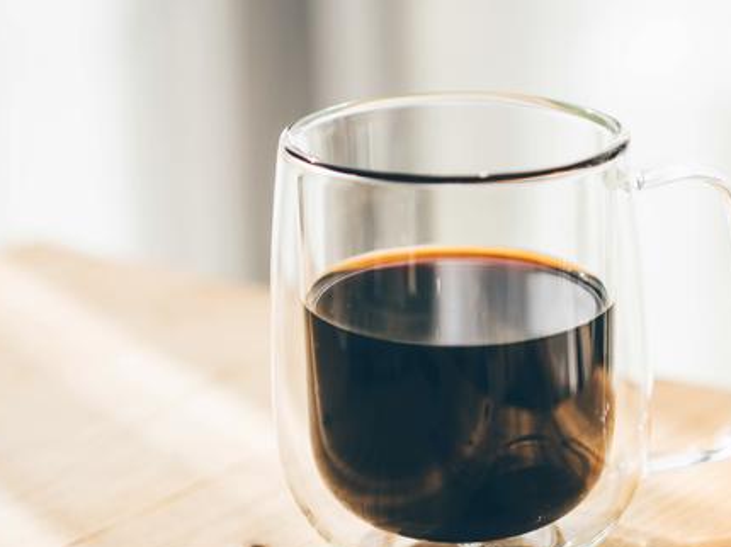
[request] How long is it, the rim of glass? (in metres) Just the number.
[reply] 0.08
